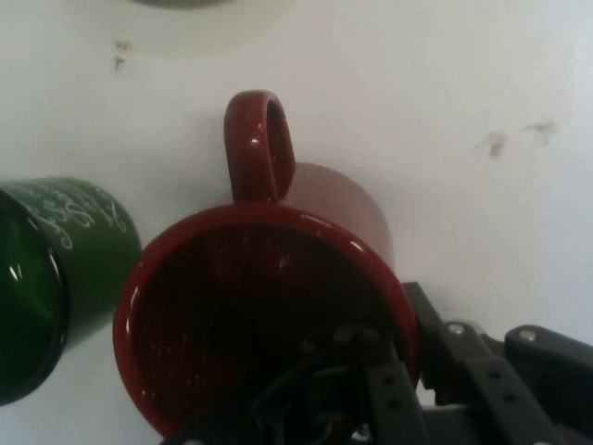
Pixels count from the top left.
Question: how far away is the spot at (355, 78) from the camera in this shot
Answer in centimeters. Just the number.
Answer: 25

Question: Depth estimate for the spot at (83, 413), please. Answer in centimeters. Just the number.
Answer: 30

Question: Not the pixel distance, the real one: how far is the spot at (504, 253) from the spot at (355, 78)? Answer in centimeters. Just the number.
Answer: 10

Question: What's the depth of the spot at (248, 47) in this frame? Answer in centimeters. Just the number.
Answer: 25

